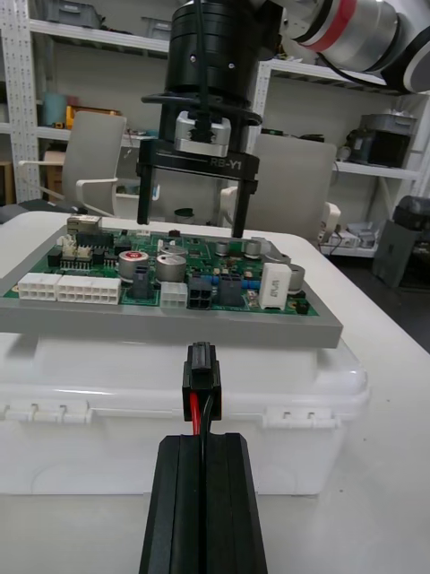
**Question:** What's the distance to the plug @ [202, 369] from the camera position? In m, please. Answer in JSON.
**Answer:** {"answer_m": 0.124}

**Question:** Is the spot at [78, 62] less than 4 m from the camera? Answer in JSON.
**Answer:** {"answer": true}

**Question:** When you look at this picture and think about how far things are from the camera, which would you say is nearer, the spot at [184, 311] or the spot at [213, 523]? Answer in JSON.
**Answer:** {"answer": "spot at [213, 523]"}

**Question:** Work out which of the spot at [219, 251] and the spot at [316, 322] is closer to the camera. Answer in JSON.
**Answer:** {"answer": "spot at [316, 322]"}

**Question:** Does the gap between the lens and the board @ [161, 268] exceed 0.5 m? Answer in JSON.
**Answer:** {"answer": false}

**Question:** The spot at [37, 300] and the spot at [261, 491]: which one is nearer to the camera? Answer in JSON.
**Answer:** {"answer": "spot at [37, 300]"}

